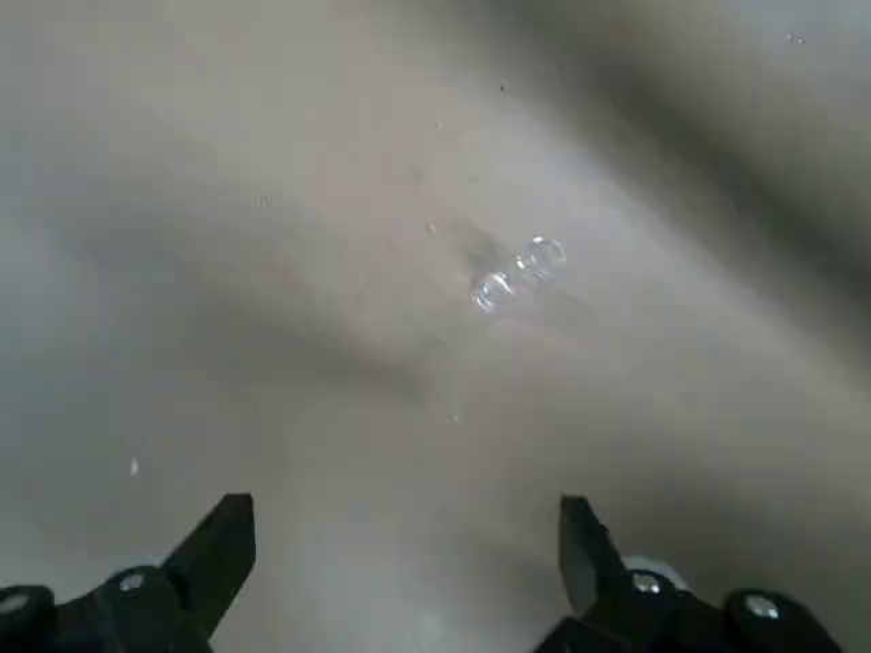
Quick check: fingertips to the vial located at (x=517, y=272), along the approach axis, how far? Roughly 8.2 in.
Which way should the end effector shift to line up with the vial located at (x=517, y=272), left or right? Hmm, right.
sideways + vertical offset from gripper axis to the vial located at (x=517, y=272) It's 2.3 in to the right and 2.6 in up.
